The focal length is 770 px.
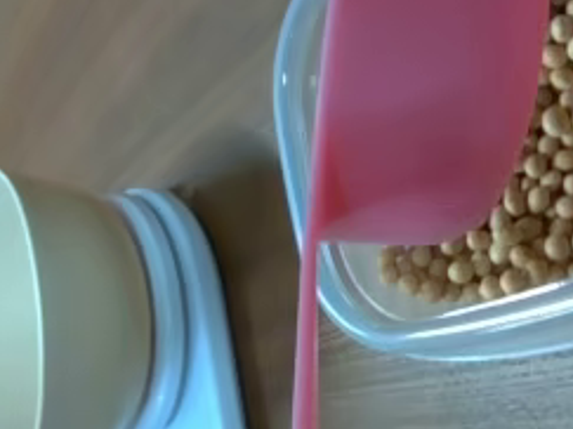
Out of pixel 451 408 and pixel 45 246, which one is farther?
pixel 45 246

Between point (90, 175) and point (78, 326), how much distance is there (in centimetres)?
24.4

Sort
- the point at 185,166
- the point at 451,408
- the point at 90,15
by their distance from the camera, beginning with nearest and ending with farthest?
the point at 451,408, the point at 185,166, the point at 90,15

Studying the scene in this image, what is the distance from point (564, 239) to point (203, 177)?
268mm

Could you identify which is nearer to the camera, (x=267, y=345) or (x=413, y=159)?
(x=413, y=159)

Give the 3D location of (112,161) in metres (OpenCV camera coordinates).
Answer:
(-0.121, -0.036, 0.537)

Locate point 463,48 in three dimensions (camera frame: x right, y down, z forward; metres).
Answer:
(0.027, -0.025, 0.115)

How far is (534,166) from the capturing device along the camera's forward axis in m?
0.194

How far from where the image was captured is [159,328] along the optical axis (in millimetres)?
385

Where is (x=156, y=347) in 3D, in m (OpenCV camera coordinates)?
(-0.066, 0.068, 0.387)

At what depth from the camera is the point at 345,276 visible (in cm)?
21.6

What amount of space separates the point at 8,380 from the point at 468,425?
30.9cm

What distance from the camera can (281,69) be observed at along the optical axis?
0.765 feet

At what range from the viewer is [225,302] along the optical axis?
40.5 centimetres

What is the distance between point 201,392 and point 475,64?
297mm

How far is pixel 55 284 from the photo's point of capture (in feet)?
1.128

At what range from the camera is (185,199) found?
17.61 inches

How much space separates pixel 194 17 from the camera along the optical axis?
436 millimetres

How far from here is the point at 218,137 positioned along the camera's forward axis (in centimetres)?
41.5

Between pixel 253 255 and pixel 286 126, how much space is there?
0.527 feet

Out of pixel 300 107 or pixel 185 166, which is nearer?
pixel 300 107

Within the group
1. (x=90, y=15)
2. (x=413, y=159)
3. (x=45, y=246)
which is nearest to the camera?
(x=413, y=159)

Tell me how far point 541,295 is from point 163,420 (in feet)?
0.911
